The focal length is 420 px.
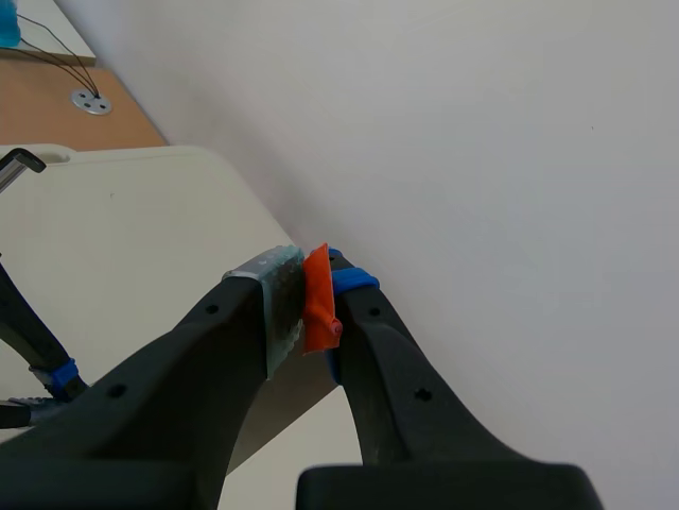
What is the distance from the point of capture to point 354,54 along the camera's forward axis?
61.6cm

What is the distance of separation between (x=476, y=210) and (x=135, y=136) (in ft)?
2.332

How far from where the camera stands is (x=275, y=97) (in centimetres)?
71.7

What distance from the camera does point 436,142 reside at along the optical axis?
59.1cm

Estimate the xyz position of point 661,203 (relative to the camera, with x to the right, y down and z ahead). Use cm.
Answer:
(36.6, -5.7, 47.5)

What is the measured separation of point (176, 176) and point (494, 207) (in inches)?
17.20

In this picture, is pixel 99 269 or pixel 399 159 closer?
pixel 99 269

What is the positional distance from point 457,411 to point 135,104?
1.048 m

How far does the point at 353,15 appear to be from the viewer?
1.964ft

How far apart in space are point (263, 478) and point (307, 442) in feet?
0.197

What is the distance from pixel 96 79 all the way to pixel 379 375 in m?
1.071

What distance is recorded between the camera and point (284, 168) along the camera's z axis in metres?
0.754

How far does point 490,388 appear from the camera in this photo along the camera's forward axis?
26.05 inches

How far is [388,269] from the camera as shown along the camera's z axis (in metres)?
0.696

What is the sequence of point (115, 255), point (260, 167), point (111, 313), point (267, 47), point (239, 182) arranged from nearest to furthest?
point (111, 313) → point (115, 255) → point (239, 182) → point (267, 47) → point (260, 167)

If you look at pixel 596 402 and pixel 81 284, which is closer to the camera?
pixel 81 284

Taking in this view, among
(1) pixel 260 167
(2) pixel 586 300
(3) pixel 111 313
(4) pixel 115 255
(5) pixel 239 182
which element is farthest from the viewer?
(1) pixel 260 167

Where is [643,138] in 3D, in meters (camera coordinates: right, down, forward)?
(0.337, -0.129, 0.465)

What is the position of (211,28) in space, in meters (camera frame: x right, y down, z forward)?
(-0.244, -0.406, 0.745)

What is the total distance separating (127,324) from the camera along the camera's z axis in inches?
15.93

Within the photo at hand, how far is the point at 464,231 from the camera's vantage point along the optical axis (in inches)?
23.87

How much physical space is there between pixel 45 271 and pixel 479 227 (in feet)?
1.708

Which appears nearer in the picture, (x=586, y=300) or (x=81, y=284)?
(x=81, y=284)
